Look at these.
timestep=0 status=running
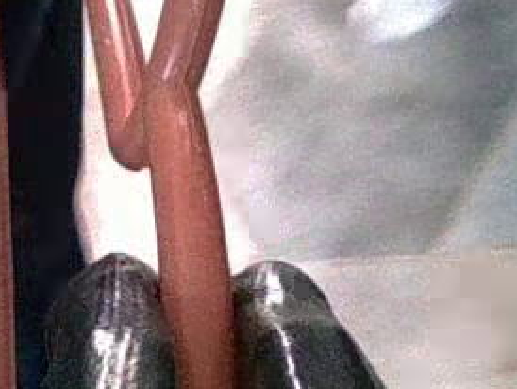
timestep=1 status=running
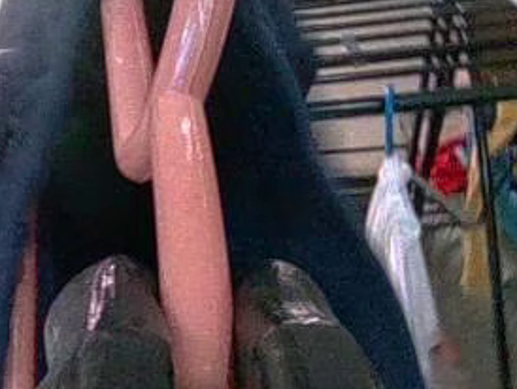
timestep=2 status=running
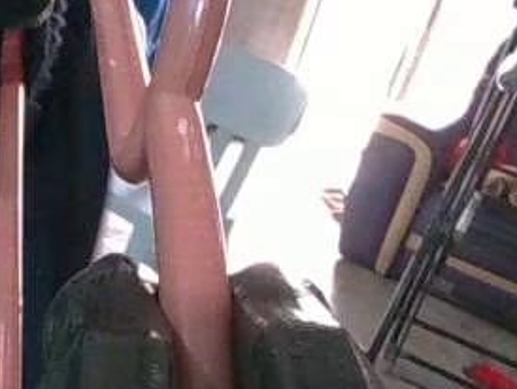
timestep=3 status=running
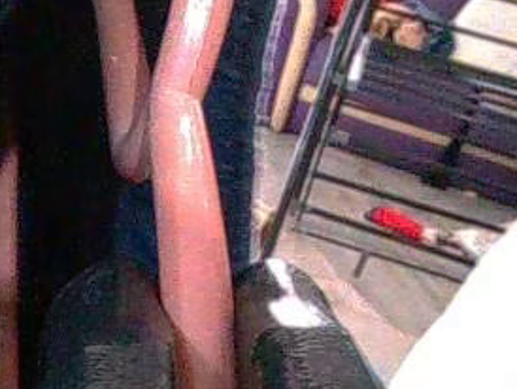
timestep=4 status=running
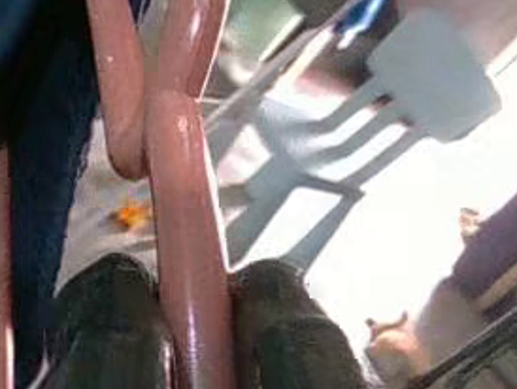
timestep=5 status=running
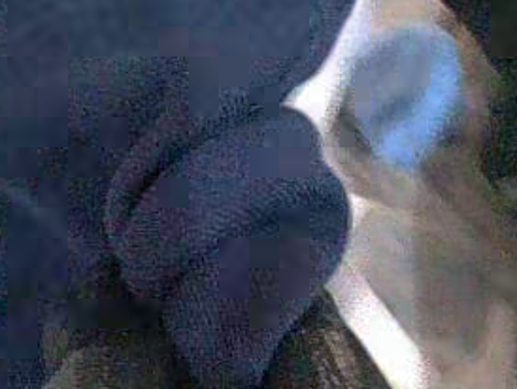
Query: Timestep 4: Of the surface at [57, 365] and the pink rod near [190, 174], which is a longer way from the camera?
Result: The pink rod near [190, 174].
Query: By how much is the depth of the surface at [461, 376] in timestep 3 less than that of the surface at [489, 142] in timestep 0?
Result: 18.4 cm.
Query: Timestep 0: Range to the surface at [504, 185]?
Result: 91.4 cm.
